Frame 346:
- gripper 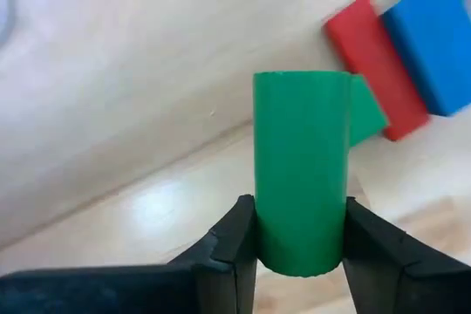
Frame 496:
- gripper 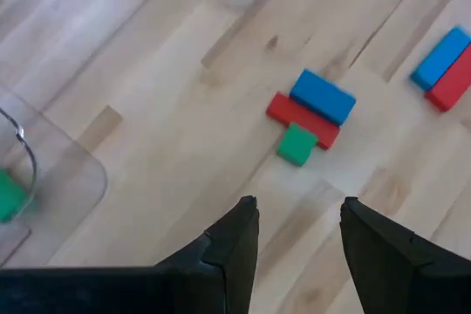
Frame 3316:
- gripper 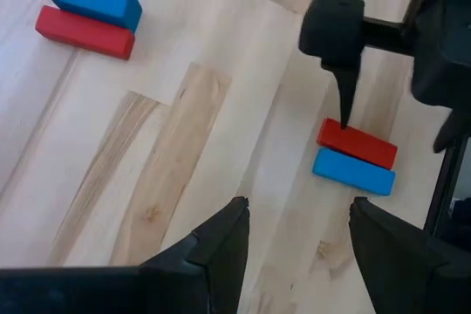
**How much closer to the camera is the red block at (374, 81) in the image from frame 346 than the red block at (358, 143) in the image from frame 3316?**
123 mm.

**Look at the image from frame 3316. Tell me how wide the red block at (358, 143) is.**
27 mm.

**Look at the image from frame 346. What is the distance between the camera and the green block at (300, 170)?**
78 mm.

